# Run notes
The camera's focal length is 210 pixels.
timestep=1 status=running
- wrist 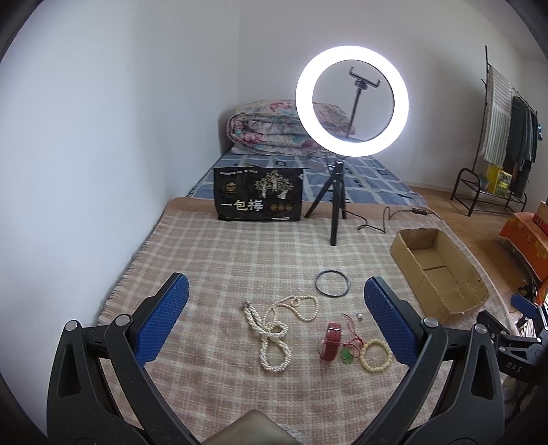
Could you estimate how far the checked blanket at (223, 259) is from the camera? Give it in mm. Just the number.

445

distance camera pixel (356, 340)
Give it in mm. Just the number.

285

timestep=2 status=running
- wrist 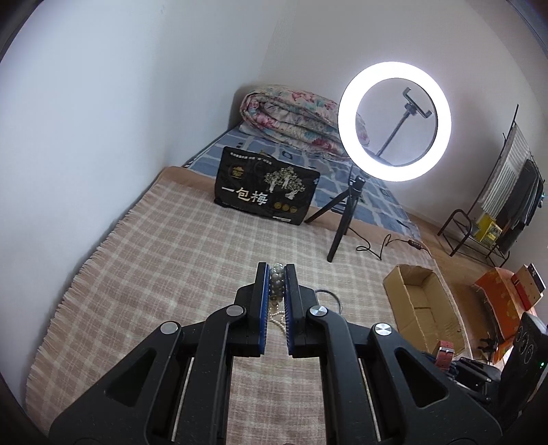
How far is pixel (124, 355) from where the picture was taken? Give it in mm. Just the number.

185

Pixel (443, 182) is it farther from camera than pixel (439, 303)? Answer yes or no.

Yes

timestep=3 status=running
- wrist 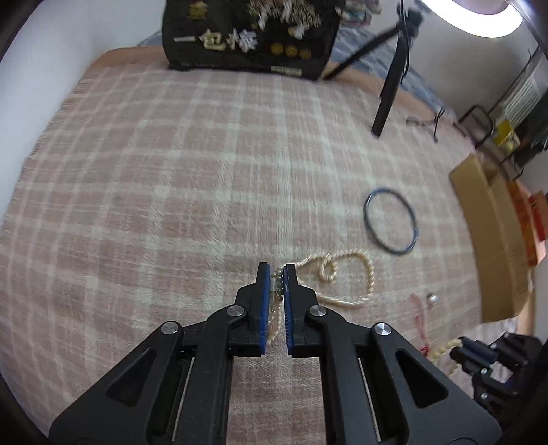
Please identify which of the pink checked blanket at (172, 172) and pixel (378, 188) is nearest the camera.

pink checked blanket at (172, 172)

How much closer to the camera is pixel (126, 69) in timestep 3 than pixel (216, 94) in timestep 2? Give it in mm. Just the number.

501

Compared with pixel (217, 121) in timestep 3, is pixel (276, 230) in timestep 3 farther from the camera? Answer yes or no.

No

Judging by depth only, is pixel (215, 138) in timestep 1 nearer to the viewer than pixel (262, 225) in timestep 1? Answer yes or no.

No

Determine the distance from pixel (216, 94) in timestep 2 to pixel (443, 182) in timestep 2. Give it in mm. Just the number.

2138

